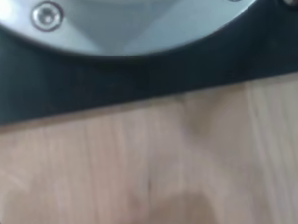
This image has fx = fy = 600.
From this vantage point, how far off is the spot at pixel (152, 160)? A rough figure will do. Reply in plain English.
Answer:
The distance from the camera to the spot at pixel (152, 160) is 188 millimeters.
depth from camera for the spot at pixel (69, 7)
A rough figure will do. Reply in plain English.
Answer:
Measured from the camera, the spot at pixel (69, 7) is 135 millimeters away.
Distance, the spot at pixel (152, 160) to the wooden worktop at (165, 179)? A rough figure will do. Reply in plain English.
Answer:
Taking depth into account, the spot at pixel (152, 160) and the wooden worktop at (165, 179) are 7 millimeters apart.
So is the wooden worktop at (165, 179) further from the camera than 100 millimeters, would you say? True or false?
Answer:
True
